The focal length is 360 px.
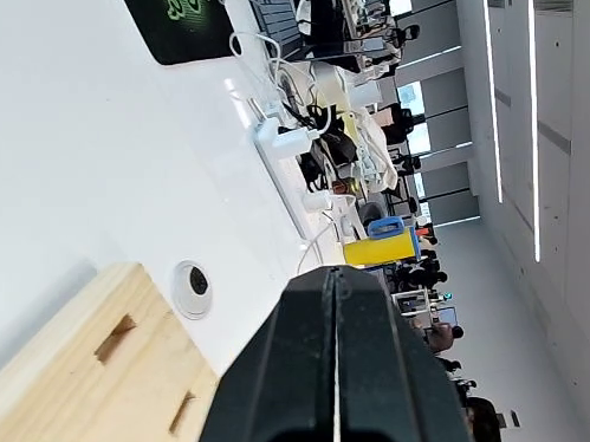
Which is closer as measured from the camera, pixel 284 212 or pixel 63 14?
pixel 63 14

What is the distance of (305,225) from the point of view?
2.257 ft

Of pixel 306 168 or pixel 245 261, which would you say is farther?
pixel 306 168

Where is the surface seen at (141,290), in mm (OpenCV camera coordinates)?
(-105, 48, 256)

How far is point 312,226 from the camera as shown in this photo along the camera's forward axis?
703 mm

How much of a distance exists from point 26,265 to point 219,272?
197mm

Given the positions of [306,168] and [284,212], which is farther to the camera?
[306,168]

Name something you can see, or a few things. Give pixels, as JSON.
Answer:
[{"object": "board", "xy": [63, 403]}]

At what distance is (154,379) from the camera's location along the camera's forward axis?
0.243 meters

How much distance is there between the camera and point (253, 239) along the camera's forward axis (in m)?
0.508

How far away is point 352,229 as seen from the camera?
45.34 inches

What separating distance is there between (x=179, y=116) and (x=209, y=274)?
0.178 m

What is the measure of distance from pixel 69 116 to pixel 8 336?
0.160m

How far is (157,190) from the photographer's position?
351 millimetres

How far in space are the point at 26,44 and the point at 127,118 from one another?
84mm

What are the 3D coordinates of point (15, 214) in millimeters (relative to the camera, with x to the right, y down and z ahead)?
(-163, -3, 230)

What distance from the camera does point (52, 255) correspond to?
0.793 ft

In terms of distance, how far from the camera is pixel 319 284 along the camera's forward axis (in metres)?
0.081
